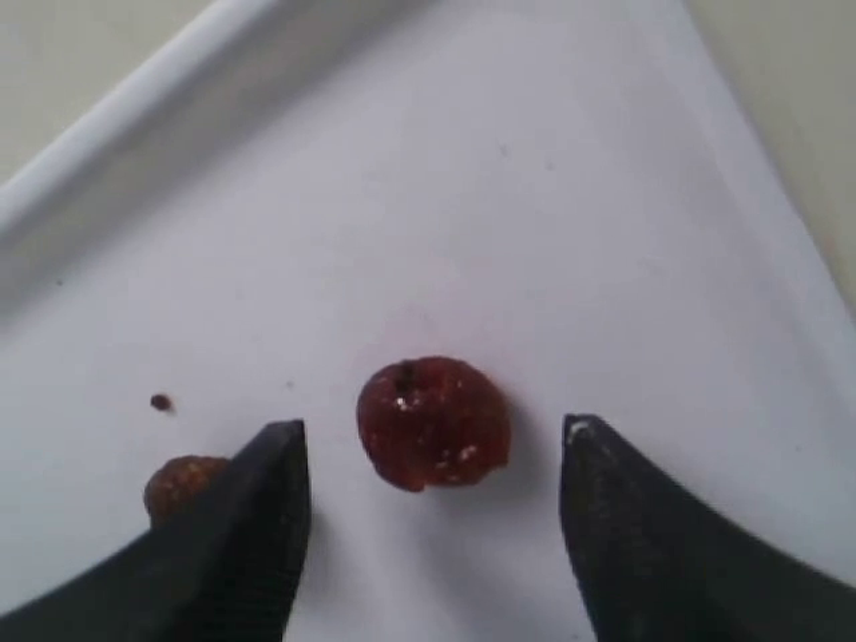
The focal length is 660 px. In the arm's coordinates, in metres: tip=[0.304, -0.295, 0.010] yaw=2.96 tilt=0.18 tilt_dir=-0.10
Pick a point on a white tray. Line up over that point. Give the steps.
White tray: at (328, 190)
Going straight down, the gripper lands at: (437, 458)
Offset right in the image ≈ -0.024 m
Offset up in the image ≈ 0.044 m
Image right, in the arm's axes = (cos(yaw), sin(yaw)) = (cos(2.96), sin(2.96)) = (-0.984, 0.181)
Image up, in the arm's axes = (-sin(yaw), cos(yaw)) = (-0.181, -0.984)
Move = offset right × image right + offset up × image up = -0.024 × (-0.984, 0.181) + 0.044 × (-0.181, -0.984) = (0.016, -0.048) m
Goal = tip + move = (0.304, -0.295) + (0.016, -0.048) = (0.320, -0.343) m
Distance to move = √(0.016² + (-0.048)²) = 0.051 m
Already lined up (within 0.02 m)? 0.051 ≥ 0.02, so no
